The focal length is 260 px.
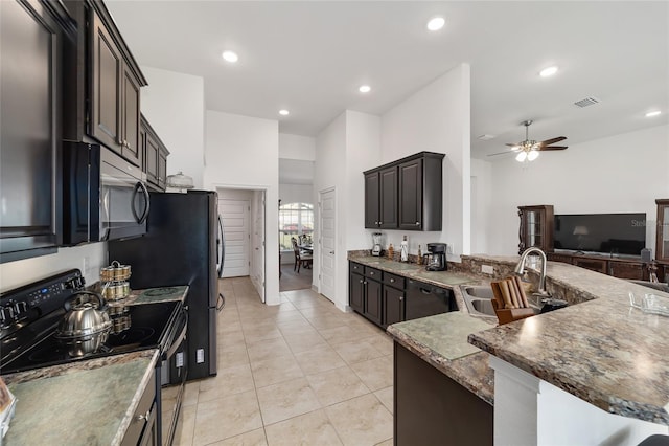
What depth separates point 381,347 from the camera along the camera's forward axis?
312cm

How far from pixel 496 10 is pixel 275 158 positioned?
3601mm

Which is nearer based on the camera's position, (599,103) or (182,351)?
(182,351)

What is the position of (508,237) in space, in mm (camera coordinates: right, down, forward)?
(4632, 376, 6961)

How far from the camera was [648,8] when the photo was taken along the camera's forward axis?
7.15 ft

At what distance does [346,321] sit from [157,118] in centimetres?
371

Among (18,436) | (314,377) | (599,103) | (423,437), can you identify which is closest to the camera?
(18,436)

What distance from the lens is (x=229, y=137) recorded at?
4508 millimetres

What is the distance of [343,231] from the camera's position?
4.51 metres

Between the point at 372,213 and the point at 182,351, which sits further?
the point at 372,213

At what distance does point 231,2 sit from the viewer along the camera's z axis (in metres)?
2.20

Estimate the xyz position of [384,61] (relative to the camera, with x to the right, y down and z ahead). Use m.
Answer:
(0.57, -1.86, 3.01)

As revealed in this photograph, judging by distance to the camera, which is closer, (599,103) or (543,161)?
(599,103)

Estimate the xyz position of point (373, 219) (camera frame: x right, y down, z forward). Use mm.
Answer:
(636, -59, 4246)

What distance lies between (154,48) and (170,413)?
339 cm

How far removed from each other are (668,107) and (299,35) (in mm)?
5551

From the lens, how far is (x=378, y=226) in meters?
4.12

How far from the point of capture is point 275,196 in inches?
186

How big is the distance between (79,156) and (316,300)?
14.2 ft

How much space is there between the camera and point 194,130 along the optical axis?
3371mm

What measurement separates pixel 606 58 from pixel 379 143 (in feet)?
9.34

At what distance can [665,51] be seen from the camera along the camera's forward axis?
2.74 meters

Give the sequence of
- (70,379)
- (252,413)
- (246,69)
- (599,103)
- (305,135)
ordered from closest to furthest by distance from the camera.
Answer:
1. (70,379)
2. (252,413)
3. (246,69)
4. (599,103)
5. (305,135)
